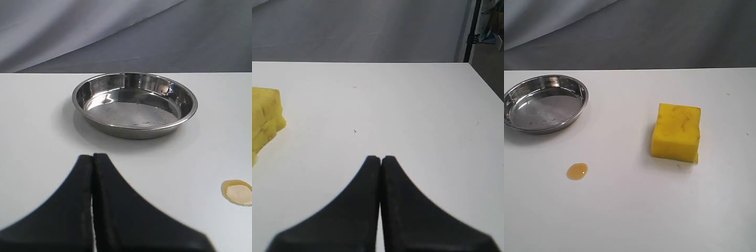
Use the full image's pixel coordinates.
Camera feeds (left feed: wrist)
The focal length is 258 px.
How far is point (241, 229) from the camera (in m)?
0.300
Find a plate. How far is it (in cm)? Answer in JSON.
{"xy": [136, 103], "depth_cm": 55.6}
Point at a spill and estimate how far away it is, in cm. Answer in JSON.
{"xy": [239, 192], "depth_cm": 34.4}
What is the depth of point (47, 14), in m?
1.035
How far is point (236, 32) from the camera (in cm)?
112.7
